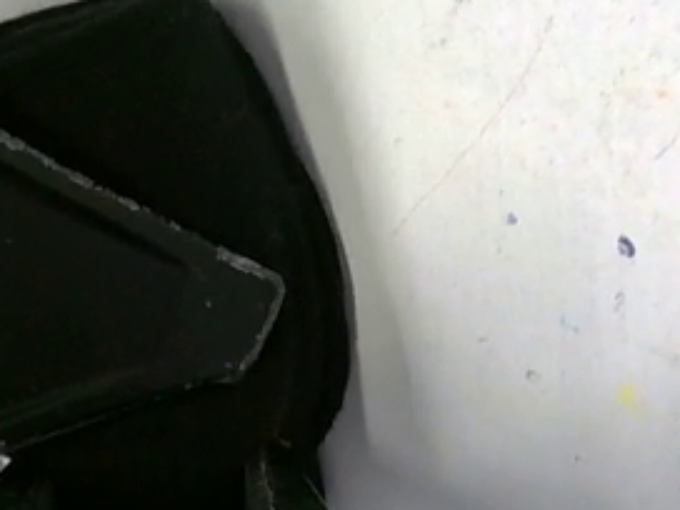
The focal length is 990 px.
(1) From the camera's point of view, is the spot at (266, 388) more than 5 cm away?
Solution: yep
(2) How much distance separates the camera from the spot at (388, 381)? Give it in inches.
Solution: The depth is 5.4 in.
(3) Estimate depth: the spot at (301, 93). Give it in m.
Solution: Its depth is about 0.128 m.
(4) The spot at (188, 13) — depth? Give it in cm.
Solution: 12.5 cm or so.
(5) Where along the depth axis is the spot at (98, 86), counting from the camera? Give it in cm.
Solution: Around 12.4 cm.
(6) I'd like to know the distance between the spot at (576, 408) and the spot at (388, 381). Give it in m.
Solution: About 0.028 m, straight-line.
